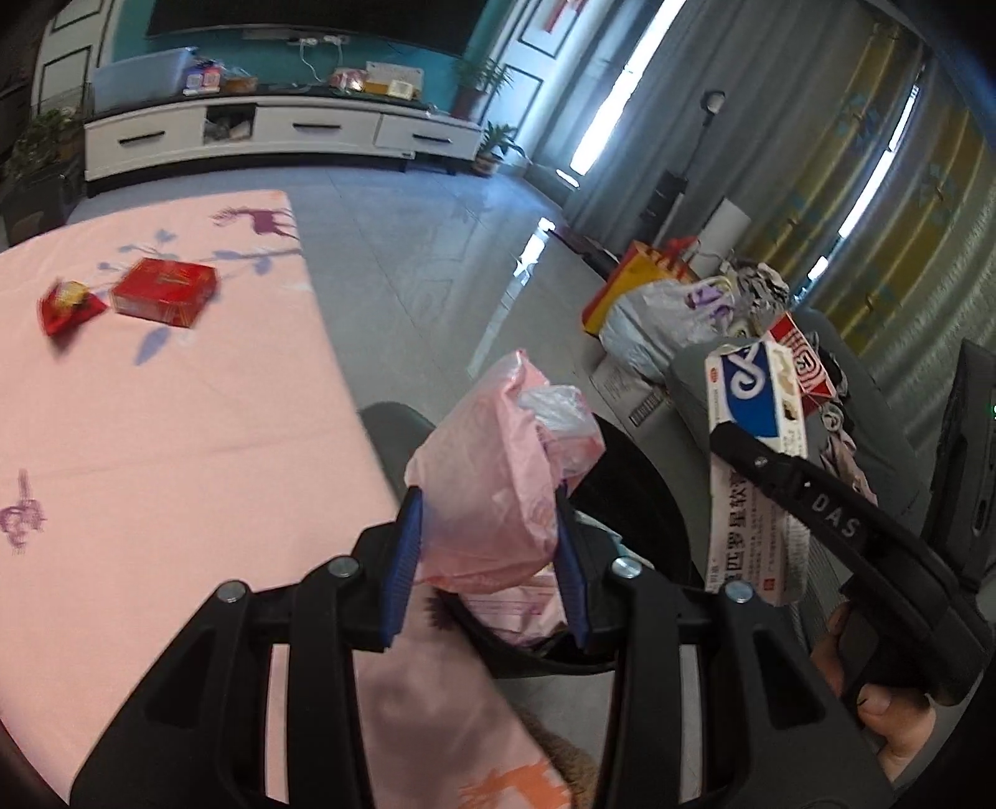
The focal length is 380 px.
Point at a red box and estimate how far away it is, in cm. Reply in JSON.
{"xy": [171, 293], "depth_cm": 22.0}
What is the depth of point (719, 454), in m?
0.162
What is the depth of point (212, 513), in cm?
17.0
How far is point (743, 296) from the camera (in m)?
0.991
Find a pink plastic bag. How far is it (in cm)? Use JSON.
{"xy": [489, 470], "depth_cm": 10.1}
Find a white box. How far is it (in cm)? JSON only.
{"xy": [759, 543], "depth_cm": 13.4}
